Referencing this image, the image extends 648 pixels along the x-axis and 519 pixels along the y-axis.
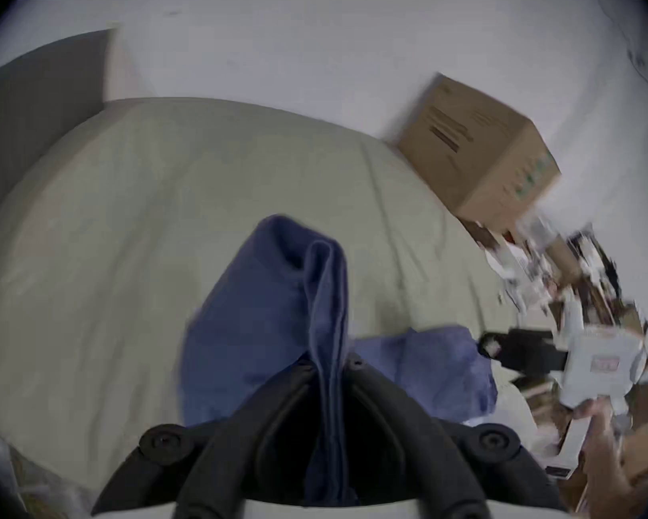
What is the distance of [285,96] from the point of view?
0.83 m

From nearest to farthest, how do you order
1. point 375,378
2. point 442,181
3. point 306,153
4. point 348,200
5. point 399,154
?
point 375,378, point 348,200, point 306,153, point 442,181, point 399,154

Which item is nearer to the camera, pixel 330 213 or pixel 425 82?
pixel 330 213

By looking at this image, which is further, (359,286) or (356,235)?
(356,235)

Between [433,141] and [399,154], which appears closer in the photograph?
[433,141]

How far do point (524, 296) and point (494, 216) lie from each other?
42.3 centimetres

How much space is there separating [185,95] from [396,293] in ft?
3.65

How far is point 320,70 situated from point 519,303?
1191mm

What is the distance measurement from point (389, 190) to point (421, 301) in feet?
1.33

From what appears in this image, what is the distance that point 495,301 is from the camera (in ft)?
1.71

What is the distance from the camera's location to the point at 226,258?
12.47 inches

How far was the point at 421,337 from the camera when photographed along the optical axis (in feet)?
1.10

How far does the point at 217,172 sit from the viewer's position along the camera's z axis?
1.434 feet

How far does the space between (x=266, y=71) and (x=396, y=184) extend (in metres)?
0.73

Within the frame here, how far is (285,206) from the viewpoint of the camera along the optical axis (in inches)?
17.31

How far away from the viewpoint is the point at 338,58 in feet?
2.39

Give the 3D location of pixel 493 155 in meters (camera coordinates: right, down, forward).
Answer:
(0.609, -0.375, 0.612)

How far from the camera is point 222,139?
54.0cm

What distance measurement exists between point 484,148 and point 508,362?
79.8 centimetres

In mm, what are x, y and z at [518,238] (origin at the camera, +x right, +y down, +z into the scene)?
(1081, -116, 955)

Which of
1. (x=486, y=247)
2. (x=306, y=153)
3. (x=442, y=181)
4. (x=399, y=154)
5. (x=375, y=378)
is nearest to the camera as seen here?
(x=375, y=378)

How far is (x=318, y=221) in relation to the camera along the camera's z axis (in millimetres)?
444

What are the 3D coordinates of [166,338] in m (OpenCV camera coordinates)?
(-0.186, 0.093, 0.216)
